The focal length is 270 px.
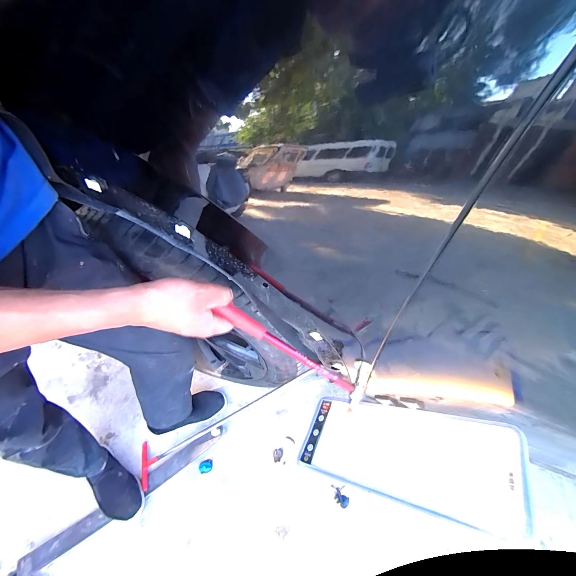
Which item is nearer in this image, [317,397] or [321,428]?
[321,428]

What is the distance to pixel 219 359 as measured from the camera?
2.971ft

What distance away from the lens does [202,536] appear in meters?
0.787

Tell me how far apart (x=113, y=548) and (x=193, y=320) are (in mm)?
912

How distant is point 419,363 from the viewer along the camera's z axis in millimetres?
410

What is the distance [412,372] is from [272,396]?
66.8cm

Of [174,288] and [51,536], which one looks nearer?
[174,288]

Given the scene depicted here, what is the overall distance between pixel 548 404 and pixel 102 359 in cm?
127.7

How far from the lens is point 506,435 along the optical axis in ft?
1.522

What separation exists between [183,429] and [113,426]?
23.9 centimetres

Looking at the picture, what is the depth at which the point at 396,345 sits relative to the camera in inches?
15.44

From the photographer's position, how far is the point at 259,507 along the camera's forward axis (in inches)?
33.35

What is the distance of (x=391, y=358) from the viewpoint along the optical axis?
41.9cm

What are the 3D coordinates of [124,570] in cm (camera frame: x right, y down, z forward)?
(-45.3, 77.9, 74.8)

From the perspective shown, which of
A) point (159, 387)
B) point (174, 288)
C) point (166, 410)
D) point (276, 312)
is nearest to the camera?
point (174, 288)

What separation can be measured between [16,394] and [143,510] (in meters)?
0.600

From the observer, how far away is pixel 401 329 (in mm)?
356

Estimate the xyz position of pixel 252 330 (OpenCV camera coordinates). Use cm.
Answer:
(-4.8, 5.8, 36.7)

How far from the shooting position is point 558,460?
0.564 metres

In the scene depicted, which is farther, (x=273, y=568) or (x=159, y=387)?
(x=273, y=568)

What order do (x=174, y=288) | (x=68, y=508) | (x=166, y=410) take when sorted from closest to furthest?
(x=174, y=288) → (x=166, y=410) → (x=68, y=508)

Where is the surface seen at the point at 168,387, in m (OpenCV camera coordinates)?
(-0.285, 0.237, 0.645)

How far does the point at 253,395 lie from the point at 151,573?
52.5cm
